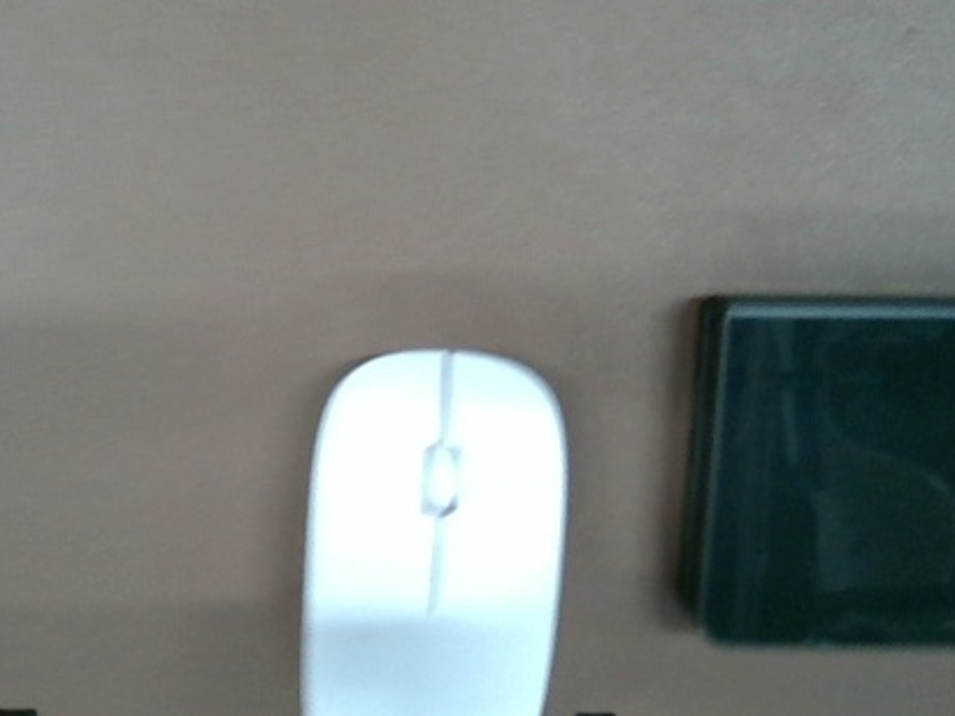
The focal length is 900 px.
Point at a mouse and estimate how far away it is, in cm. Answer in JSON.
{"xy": [435, 531], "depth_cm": 19.7}
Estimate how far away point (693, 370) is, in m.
0.213
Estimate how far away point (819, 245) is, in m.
0.207
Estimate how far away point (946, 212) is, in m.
0.204
